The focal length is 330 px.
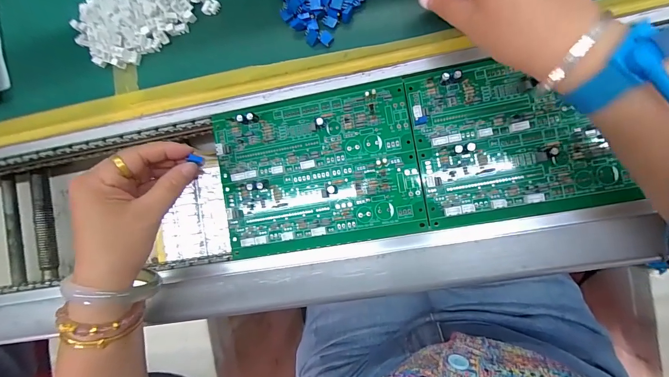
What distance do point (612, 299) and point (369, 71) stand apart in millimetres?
546

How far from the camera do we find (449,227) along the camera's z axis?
0.287m

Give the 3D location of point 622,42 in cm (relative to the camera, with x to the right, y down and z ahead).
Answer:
(15.6, -7.9, 18.1)

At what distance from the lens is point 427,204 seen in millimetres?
291

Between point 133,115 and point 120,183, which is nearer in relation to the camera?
point 120,183

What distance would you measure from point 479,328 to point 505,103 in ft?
0.868

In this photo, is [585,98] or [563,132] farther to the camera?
[563,132]

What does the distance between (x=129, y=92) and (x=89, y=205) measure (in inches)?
5.28

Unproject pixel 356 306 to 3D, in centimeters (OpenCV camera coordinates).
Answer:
(2.9, 15.8, 44.8)

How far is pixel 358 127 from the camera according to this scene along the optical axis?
0.982ft

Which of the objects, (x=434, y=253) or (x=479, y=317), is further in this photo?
(x=479, y=317)

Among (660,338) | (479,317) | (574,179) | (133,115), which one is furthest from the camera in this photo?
(660,338)

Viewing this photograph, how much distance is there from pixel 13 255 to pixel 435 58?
0.547m

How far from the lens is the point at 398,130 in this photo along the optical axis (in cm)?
29.5

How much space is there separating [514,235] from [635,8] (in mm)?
200

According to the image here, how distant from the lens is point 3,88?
324 millimetres

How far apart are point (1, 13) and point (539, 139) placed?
52.6 cm

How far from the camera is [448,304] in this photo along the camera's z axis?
43.5 cm

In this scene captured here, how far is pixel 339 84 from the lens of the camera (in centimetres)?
29.9

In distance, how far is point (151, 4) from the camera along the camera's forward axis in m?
0.296

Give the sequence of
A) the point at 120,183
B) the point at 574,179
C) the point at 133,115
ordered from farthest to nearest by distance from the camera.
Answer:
the point at 133,115 → the point at 574,179 → the point at 120,183

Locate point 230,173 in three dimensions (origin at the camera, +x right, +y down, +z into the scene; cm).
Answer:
(-9.5, -1.4, 30.6)

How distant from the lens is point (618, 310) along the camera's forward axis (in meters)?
0.518
